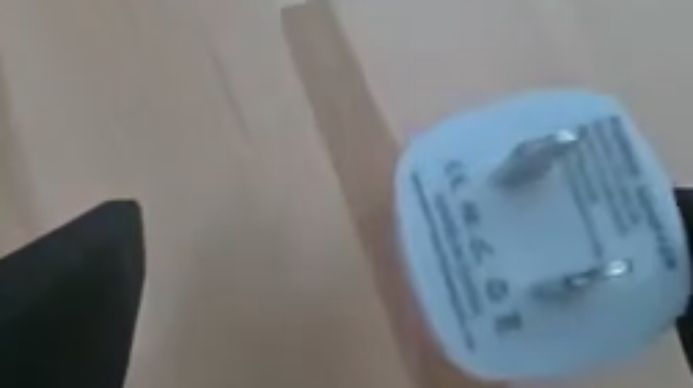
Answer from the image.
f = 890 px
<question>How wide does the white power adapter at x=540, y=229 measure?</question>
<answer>30mm.</answer>
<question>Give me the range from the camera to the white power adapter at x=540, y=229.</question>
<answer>95mm.</answer>
